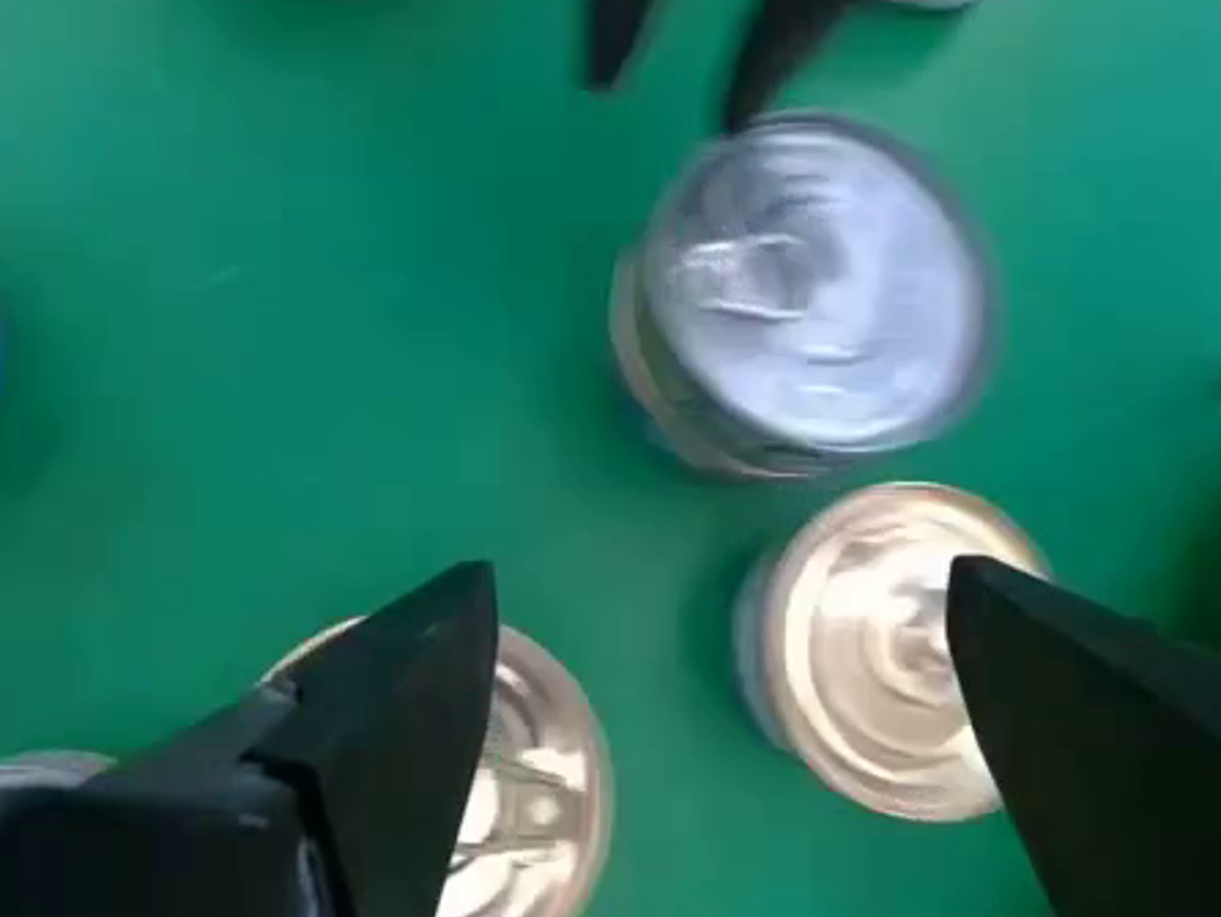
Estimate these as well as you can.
(1) Moving the silver tin at (537, 819) toward the top tin at (811, 264): is that a move to the left or to the right in this view?
(A) left
(B) right
Solution: (B) right
(2) In terms of width, is the top tin at (811, 264) smaller than 50 mm?
(A) No
(B) Yes
Solution: (A) No
(3) Assuming the top tin at (811, 264) stays put, should the silver tin at (537, 819) be carried down or up in the picture to reach it?
(A) up
(B) down
Solution: (A) up
